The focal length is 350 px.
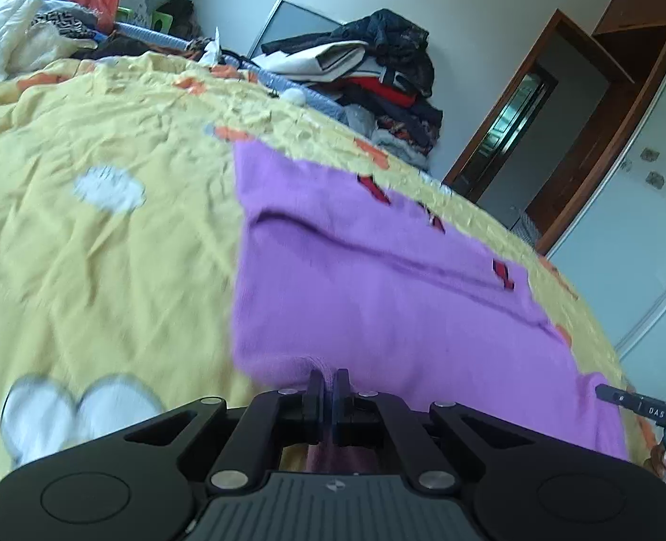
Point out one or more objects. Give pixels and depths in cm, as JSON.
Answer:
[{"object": "purple garment", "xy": [386, 280], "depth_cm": 32.1}]

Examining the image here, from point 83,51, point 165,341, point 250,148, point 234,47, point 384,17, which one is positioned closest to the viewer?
point 165,341

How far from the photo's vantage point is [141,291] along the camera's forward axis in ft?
0.604

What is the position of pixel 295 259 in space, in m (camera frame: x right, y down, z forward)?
(-0.030, -0.009, 0.277)

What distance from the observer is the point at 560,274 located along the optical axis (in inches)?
33.69

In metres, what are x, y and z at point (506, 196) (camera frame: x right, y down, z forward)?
(2.141, -0.947, 3.944)

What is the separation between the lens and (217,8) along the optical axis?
2.131 m

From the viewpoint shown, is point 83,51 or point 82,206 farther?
point 83,51

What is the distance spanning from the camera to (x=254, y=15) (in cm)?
214.4

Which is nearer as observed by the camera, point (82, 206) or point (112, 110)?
point (82, 206)

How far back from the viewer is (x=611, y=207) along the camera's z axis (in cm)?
119.5

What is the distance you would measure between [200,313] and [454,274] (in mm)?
303

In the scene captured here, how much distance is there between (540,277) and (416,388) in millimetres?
607

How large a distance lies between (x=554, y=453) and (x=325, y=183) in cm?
39.8

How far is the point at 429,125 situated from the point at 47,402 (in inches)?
94.58

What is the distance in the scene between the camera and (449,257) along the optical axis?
1.400 ft

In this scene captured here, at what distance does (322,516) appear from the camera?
4.8 centimetres

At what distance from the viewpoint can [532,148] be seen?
11.711ft
